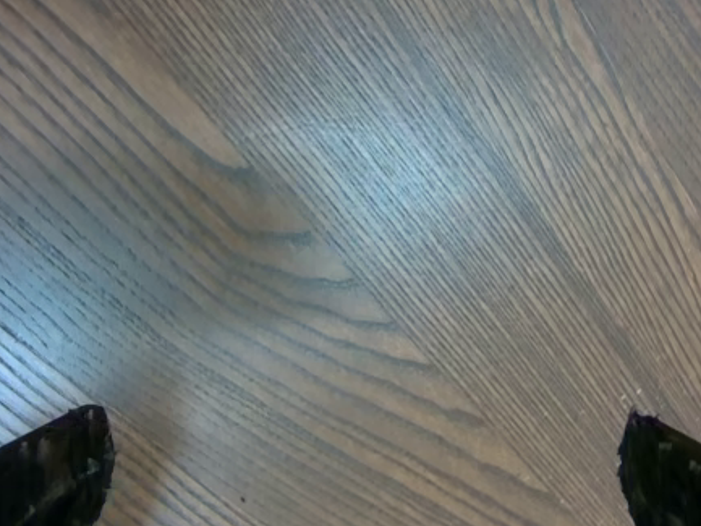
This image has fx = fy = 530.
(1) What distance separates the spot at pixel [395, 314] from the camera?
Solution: 25.7 centimeters from the camera.
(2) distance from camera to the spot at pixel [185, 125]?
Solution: Maybe 21.7 centimeters.
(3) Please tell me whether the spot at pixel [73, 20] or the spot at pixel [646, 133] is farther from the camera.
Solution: The spot at pixel [646, 133] is farther.
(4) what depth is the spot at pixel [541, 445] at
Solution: The depth is 29.6 centimeters.
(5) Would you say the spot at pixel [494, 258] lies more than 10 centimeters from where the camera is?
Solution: yes
